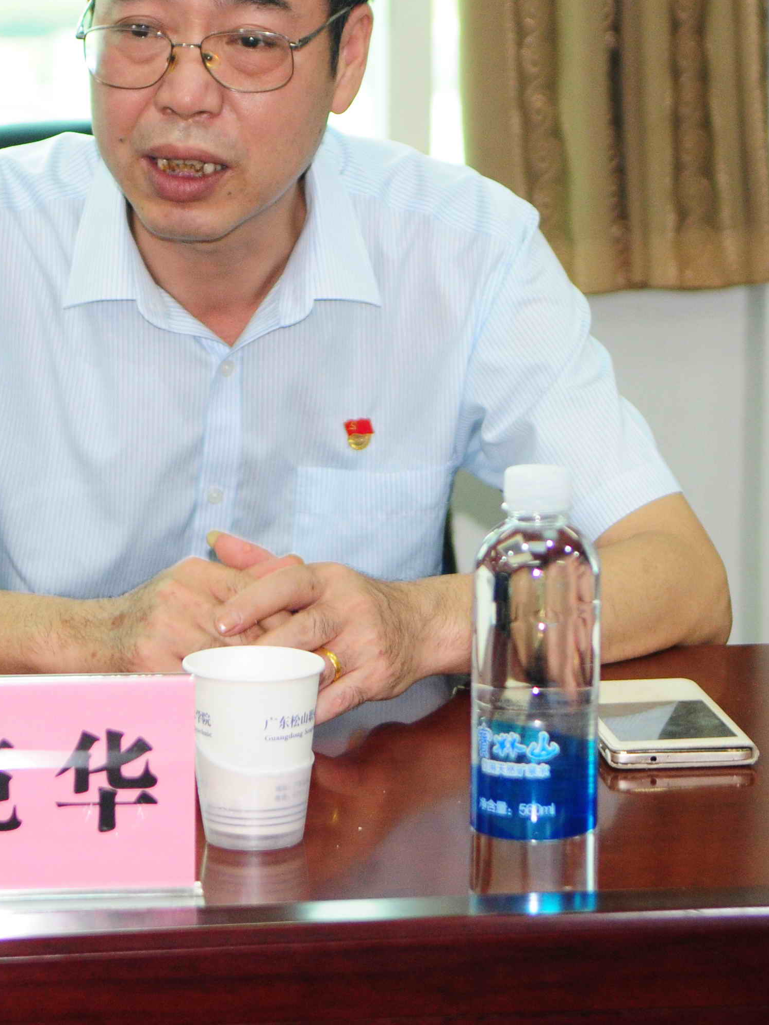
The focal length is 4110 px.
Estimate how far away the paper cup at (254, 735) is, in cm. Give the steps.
Edge pixels: (253, 645), (253, 850)
True size ≈ 10.6 cm
Apparent size = 850 - 645 = 205 px
Distance from the camera = focal length * true size / apparent size = 4110 * 10.6 / 205 = 212.5 cm
